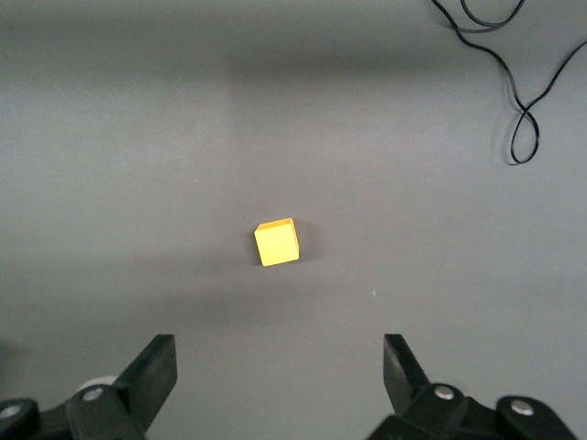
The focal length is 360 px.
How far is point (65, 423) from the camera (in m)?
0.100
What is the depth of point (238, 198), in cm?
51.6
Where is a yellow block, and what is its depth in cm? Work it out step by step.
Location: (276, 237)
Edge pixels: (272, 222), (281, 262)
Size in the image = √((281 - 272)² + (262 - 222)²) = 41 px
Actual size ≈ 5.6 cm
Depth = focal length · actual size / size in the image = 360 · 5.6 / 41 = 49.2 cm
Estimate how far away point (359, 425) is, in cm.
57.5
